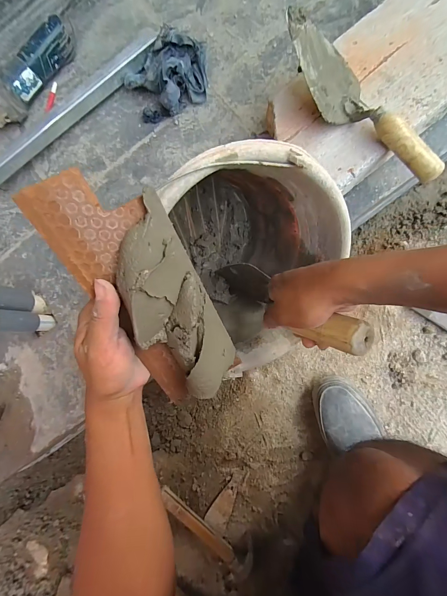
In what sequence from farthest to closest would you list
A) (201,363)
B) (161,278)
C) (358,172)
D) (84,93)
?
(84,93), (358,172), (201,363), (161,278)

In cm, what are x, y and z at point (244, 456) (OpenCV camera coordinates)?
(4.2, 31.8, 57.7)

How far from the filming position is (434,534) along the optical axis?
0.149 m

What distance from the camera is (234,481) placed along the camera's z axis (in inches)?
22.67

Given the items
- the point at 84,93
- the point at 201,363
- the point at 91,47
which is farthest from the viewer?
the point at 91,47

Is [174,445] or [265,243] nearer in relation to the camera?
[265,243]

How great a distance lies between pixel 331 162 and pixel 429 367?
424 mm

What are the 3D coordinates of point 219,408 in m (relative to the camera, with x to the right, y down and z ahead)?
(-0.009, 0.235, 0.613)

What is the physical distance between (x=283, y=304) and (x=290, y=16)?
41.5 cm

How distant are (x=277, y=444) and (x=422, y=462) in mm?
409

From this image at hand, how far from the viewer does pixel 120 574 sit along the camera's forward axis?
25.1 cm

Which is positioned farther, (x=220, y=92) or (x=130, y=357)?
(x=220, y=92)

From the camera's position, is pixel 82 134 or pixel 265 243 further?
pixel 82 134

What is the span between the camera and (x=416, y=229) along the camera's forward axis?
60.2cm

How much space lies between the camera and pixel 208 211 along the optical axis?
18.60 inches

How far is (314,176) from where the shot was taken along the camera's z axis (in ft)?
1.009

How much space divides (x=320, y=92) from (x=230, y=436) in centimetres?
62.8

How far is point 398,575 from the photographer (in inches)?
5.74

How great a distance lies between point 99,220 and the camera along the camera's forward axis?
219mm

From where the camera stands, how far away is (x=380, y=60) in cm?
47.3

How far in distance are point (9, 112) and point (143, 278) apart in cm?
68.9

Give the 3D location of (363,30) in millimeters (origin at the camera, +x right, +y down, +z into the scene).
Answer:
(235, -447, 481)

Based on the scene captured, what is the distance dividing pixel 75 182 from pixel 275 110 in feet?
1.369
